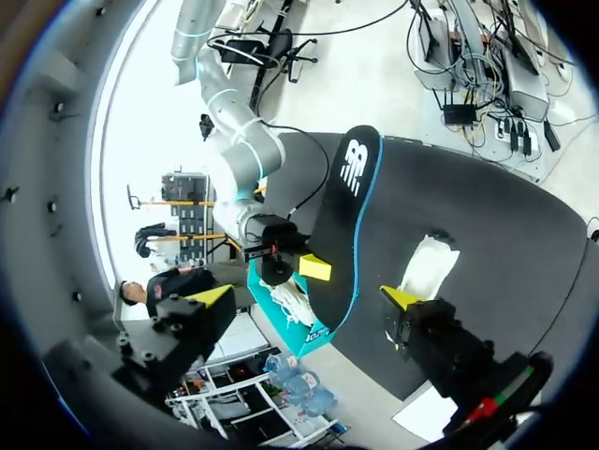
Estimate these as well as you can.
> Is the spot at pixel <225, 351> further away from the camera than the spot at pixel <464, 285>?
yes
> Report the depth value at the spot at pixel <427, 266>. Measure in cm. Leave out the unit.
31.9
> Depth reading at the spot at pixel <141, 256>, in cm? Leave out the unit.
179.2
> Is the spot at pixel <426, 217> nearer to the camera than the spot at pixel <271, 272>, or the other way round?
spot at pixel <271, 272>
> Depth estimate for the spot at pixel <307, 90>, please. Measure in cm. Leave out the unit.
179.8
